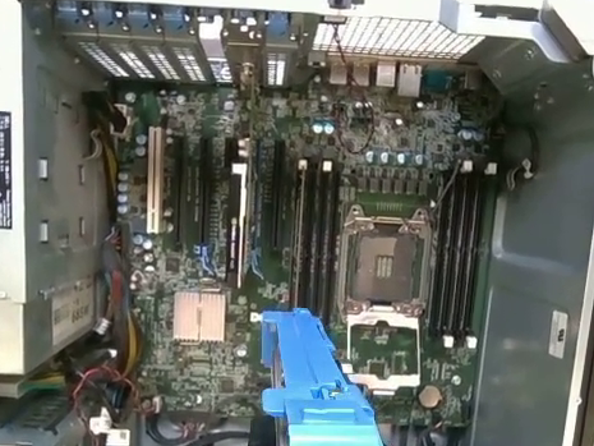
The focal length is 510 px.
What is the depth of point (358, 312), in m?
0.445
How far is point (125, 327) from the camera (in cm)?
37.7
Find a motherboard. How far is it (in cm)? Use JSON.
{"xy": [337, 201], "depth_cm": 43.2}
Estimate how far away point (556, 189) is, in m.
0.346
